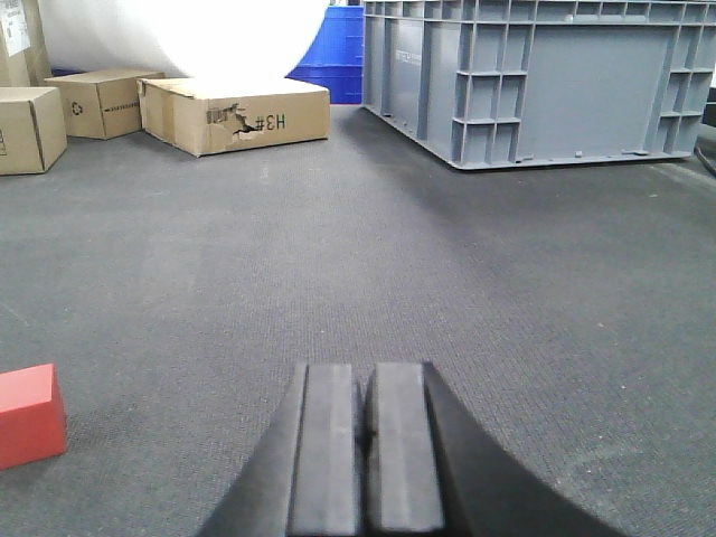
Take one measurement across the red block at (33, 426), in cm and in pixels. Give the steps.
Physical size ≈ 4.7 cm
Endpoints: (33, 367), (33, 460)
Apparent size = 460 − 367 = 93 px
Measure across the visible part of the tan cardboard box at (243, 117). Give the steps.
Physical size ≈ 32.0 cm
Endpoints: (142, 117), (329, 117)
Apparent size = 329 − 142 = 187 px
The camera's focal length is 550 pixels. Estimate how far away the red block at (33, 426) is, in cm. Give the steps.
Depth = focal length × physical size ÷ apparent size = 550 × 4.7 ÷ 93 = 27.8 cm
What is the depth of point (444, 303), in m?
0.443
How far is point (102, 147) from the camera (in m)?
0.879
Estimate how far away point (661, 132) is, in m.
0.811
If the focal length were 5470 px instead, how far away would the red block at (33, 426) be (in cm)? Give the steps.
Depth = focal length × physical size ÷ apparent size = 5470 × 4.7 ÷ 93 = 276.4 cm
